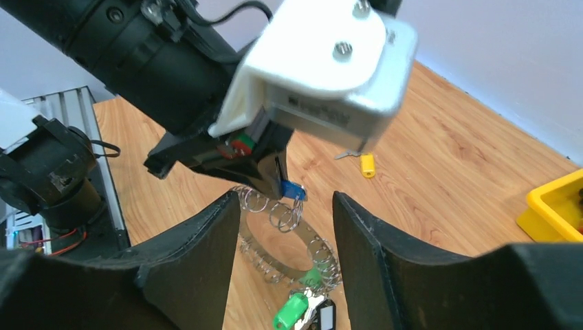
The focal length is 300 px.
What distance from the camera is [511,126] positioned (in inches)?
22.94

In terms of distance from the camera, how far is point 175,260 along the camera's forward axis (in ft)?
0.222

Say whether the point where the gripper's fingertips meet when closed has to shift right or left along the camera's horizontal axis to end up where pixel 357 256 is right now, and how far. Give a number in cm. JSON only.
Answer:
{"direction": "right", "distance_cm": 2.9}

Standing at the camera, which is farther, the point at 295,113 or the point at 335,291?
the point at 335,291

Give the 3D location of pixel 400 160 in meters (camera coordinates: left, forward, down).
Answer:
(-0.192, 0.505, -0.005)

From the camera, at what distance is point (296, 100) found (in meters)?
0.084

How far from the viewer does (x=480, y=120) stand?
59.0cm

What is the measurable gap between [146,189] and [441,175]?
1.543ft

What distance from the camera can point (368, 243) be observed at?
0.084 m

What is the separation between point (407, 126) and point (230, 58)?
0.497m

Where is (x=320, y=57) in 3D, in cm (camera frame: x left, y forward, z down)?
(-0.8, 7.7, -2.8)

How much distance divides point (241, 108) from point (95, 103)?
58.6cm

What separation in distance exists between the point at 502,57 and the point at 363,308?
691 mm

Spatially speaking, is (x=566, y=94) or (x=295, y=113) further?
(x=566, y=94)

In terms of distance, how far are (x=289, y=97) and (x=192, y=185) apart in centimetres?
39.4

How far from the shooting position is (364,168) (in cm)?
47.9

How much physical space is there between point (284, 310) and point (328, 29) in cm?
30.3

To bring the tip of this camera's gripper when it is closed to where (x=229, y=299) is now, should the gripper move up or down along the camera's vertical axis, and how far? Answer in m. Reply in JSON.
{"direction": "down", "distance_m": 0.142}

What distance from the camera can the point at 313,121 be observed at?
0.089 metres

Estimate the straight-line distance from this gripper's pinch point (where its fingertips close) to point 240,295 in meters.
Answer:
0.248

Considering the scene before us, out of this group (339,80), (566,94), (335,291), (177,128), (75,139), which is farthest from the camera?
(566,94)

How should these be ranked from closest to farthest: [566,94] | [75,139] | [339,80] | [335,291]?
[339,80] → [75,139] → [335,291] → [566,94]

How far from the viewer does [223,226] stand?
0.361 ft

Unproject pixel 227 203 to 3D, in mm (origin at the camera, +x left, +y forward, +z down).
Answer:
(25, 124, 17)

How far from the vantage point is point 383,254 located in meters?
0.073

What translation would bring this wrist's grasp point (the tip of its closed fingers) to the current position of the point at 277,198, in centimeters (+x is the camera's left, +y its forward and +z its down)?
(0.2, 7.4, 0.8)
